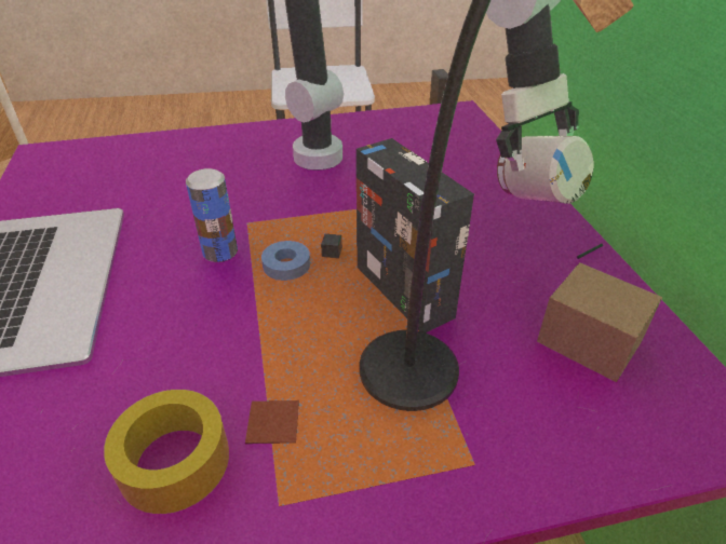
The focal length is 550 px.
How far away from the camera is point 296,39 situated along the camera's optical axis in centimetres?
91.9

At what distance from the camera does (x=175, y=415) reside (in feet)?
1.93

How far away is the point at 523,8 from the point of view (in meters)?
0.66

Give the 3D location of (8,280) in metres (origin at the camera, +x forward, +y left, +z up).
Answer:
(0.782, 0.504, -0.012)

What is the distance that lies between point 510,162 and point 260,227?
0.41 meters

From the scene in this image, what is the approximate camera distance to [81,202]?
96.2 cm

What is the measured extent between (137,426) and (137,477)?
0.220 ft

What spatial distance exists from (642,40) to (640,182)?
23.9cm

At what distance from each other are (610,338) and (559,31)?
80.1 centimetres

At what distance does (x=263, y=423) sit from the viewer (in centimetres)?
61.0

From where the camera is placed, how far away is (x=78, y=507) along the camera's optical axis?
21.24 inches

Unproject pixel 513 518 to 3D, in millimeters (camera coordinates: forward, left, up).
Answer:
(532, -145, -237)

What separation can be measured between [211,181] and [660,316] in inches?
24.92

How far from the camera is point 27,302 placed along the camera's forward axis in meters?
0.75

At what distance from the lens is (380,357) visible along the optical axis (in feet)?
2.18

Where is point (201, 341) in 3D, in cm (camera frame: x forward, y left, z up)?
(70.9, 20.7, -8.9)

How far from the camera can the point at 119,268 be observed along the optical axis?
82.3cm
